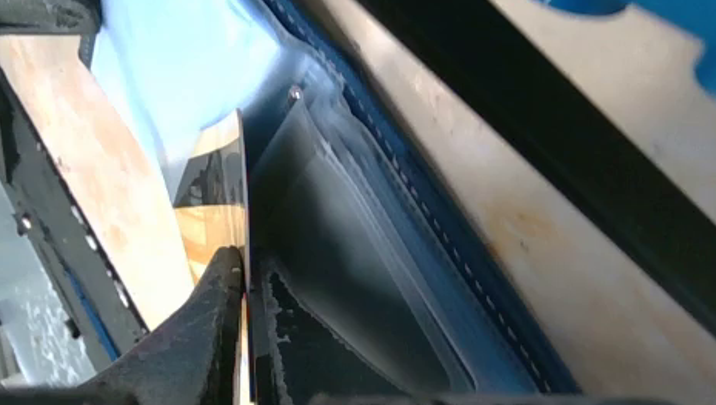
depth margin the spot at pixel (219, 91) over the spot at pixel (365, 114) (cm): 2.8
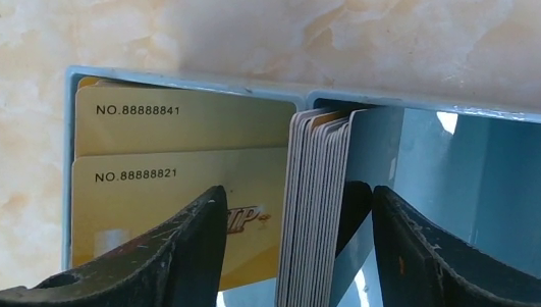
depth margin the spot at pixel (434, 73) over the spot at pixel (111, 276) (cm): 10.4
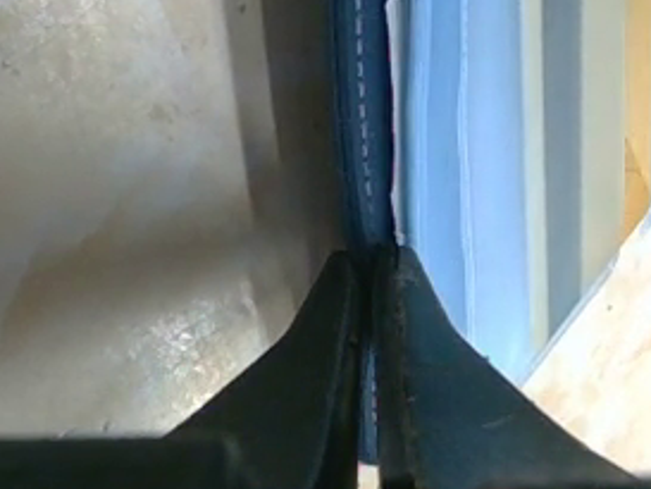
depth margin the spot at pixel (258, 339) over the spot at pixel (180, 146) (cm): 2.4
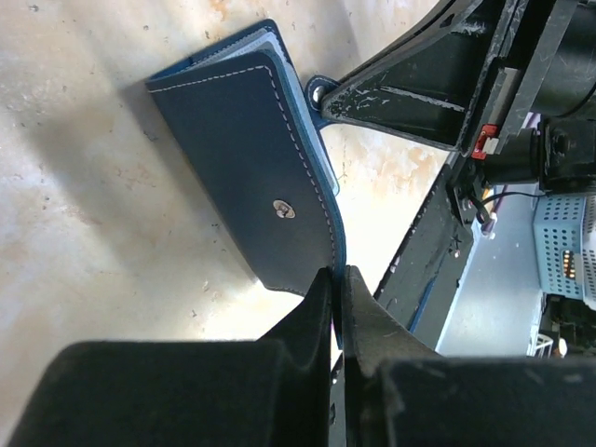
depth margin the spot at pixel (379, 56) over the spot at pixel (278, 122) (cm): 9.6
